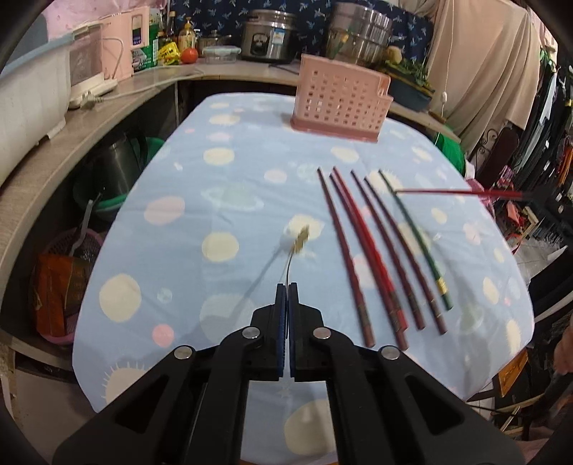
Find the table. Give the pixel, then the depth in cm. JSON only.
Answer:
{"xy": [179, 167], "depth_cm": 26.5}

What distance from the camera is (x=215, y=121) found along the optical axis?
36.8cm

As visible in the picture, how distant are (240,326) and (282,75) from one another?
0.731 metres

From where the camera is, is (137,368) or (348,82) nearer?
(137,368)

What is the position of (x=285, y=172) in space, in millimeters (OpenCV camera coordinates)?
(-2, -79, 288)

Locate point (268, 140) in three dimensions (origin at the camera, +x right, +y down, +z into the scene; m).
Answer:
(-0.031, -0.152, 0.341)

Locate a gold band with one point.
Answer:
(442, 285)

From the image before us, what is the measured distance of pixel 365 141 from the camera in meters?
0.404

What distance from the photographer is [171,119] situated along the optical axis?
59.0cm

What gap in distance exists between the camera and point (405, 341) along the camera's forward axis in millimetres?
161

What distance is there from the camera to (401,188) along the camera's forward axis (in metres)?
0.317

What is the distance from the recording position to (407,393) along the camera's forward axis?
4.4cm

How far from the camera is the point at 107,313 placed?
5.30 inches

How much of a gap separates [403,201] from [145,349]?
1.169 ft

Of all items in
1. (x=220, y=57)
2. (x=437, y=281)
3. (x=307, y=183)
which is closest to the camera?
(x=437, y=281)

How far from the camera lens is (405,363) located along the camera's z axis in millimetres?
56

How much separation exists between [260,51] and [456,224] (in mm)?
908

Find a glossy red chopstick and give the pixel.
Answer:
[451,192]

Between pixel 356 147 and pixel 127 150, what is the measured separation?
55.9 centimetres

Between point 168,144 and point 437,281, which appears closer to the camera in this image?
point 437,281
